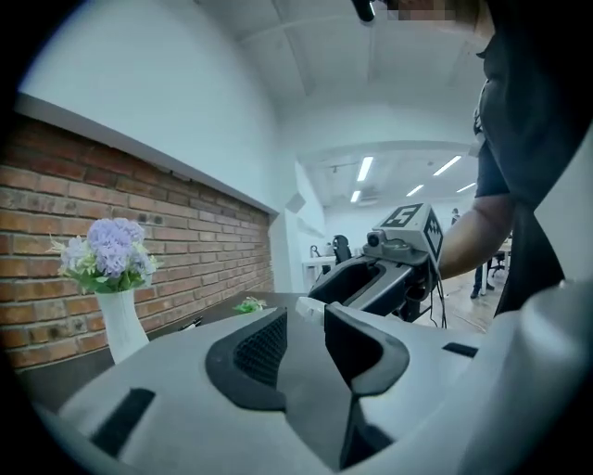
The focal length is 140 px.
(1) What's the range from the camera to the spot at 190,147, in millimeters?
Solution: Looking through the camera, the spot at 190,147 is about 457 mm away.
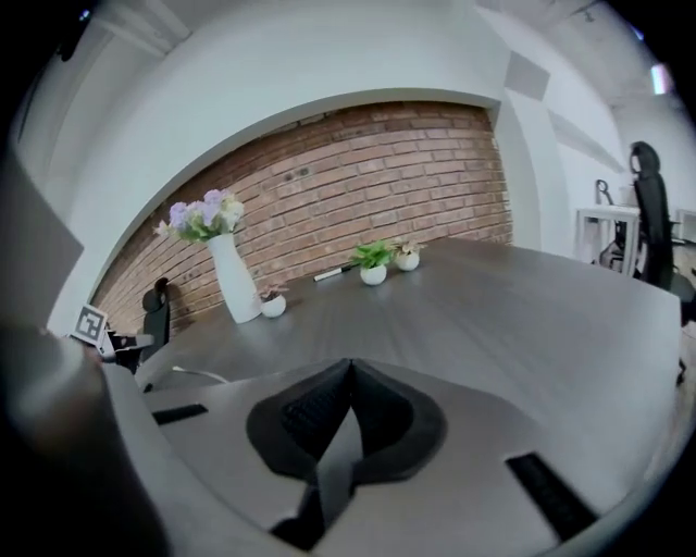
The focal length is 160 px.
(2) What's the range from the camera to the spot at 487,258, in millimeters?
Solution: Looking through the camera, the spot at 487,258 is about 329 mm away.
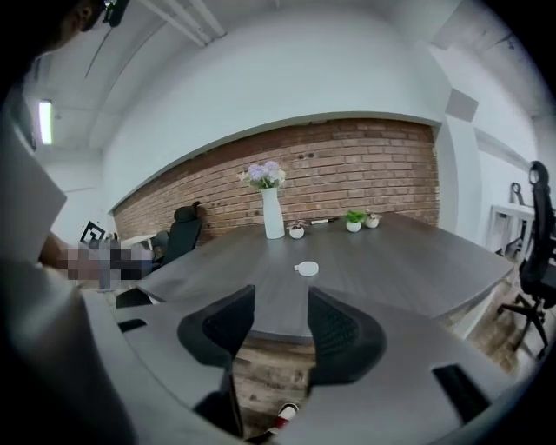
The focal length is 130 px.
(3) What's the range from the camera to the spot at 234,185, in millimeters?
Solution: Looking through the camera, the spot at 234,185 is about 973 mm away.
